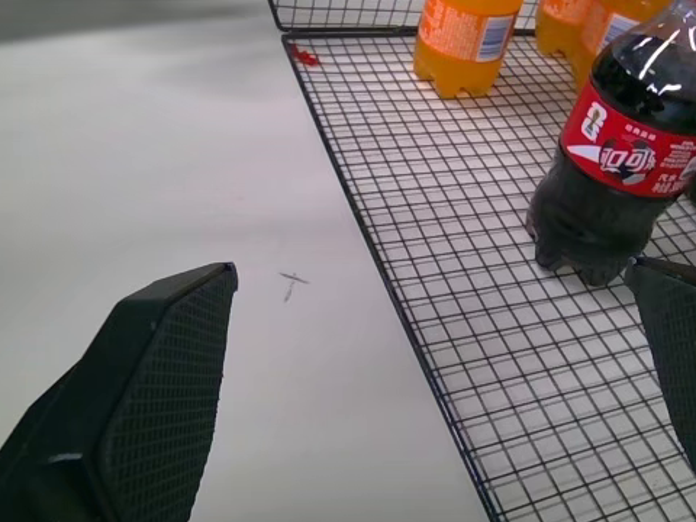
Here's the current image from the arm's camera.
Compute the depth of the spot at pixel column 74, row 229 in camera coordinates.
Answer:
About 27.2 cm.
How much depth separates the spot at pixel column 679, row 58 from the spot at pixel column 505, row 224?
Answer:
About 10.3 cm.
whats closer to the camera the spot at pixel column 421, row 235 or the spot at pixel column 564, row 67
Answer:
The spot at pixel column 421, row 235.
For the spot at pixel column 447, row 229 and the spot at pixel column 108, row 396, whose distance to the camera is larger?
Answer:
The spot at pixel column 447, row 229.
